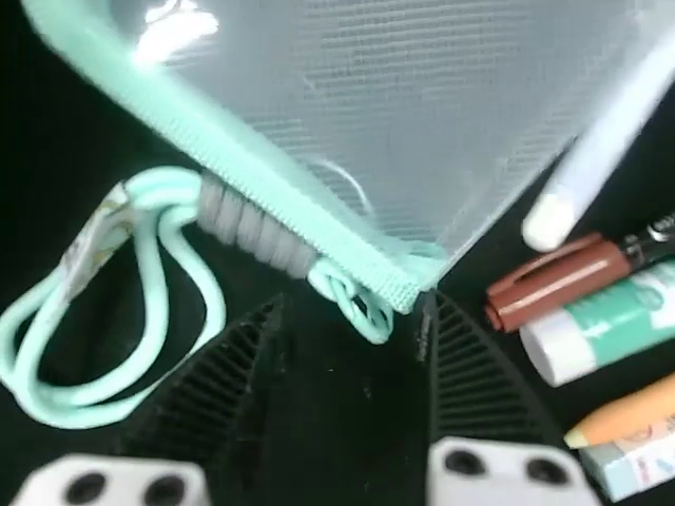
1. What's the depth to the spot at 635,395? Reply in plain English.
The estimated depth of the spot at 635,395 from the camera is 0.157 m.
2. What distance separates the brown pen located at 559,275 from the camera? Reply in plain English.
Relative to the camera, the brown pen located at 559,275 sits at a depth of 0.137 m.
3. what depth is the spot at 428,59 at
Reply in plain English.
In this image, the depth of the spot at 428,59 is roughly 0.127 m.
4. What's the camera depth reading for the spot at 262,186? Reply in plain English.
The scene depth at the spot at 262,186 is 0.126 m.
5. Depth reading at the spot at 107,416? Reply in plain English.
The distance between the camera and the spot at 107,416 comes out to 0.149 m.
